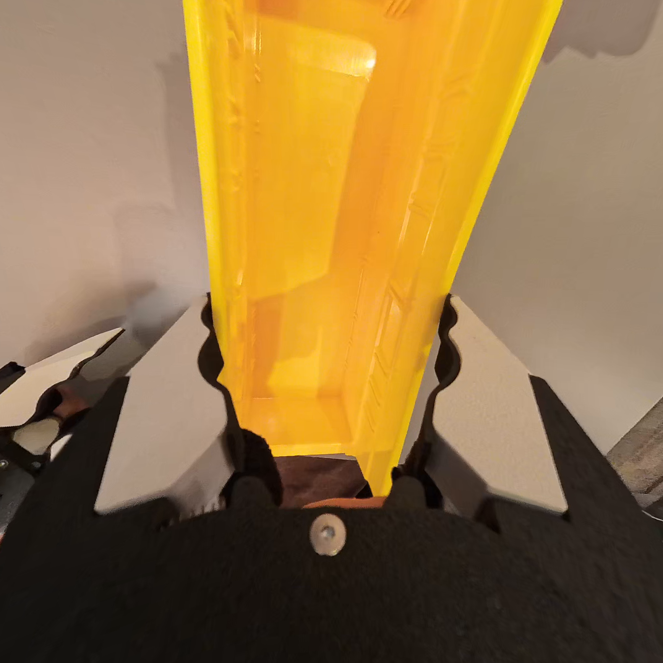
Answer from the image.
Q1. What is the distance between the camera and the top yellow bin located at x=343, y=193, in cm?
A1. around 19.5 cm

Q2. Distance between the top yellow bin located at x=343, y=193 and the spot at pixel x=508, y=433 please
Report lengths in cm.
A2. around 17.0 cm

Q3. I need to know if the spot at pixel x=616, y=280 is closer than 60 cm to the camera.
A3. yes

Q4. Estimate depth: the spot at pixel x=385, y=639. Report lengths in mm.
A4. around 41 mm

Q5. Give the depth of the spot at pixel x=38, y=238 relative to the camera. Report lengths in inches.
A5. around 10.1 in

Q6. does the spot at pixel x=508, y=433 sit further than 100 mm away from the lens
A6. no

